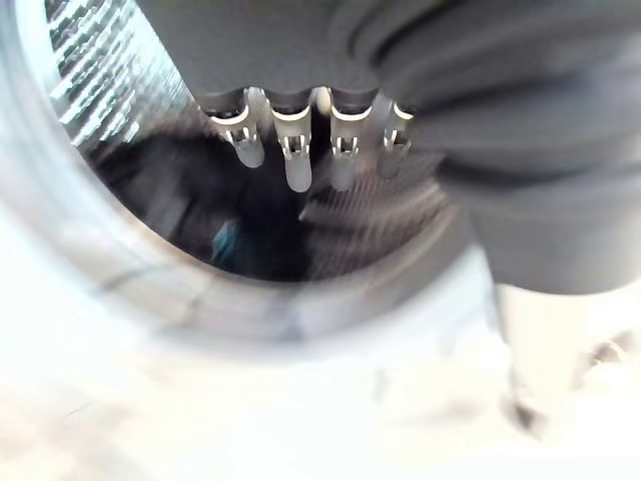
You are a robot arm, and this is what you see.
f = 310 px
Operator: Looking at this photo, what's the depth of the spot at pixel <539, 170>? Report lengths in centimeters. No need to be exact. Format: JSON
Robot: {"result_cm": 6}
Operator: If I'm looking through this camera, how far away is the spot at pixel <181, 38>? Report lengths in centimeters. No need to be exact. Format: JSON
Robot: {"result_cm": 7}
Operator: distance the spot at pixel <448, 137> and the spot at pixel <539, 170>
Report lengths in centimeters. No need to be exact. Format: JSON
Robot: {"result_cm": 2}
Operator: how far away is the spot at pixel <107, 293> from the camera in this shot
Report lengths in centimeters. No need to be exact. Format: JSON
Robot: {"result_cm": 23}
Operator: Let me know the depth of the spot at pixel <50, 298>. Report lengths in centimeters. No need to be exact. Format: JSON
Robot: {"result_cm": 22}
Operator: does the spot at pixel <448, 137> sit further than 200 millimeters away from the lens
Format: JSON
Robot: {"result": false}
